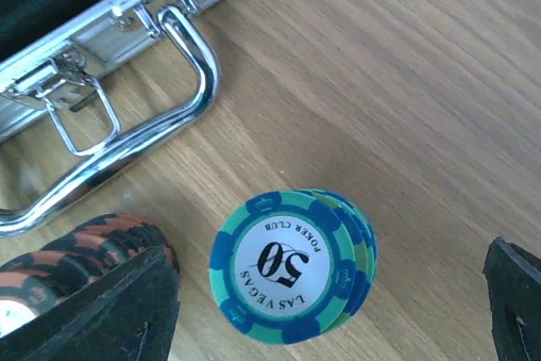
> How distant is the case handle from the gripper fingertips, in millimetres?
94
